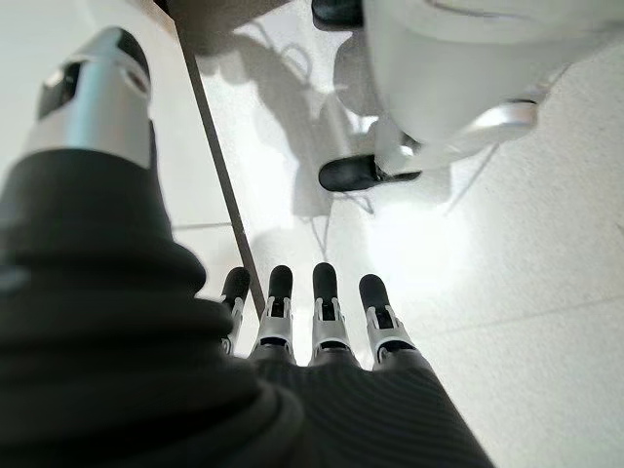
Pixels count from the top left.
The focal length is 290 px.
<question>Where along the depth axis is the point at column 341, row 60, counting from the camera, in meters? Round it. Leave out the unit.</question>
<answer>0.53</answer>
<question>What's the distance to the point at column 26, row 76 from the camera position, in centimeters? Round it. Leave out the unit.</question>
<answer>25</answer>
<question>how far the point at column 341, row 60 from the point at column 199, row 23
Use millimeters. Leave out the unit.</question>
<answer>309</answer>
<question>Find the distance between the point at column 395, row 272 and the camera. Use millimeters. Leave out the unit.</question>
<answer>534</answer>
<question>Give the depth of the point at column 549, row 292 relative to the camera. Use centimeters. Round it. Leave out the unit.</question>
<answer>46</answer>
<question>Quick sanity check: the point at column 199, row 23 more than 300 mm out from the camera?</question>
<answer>yes</answer>
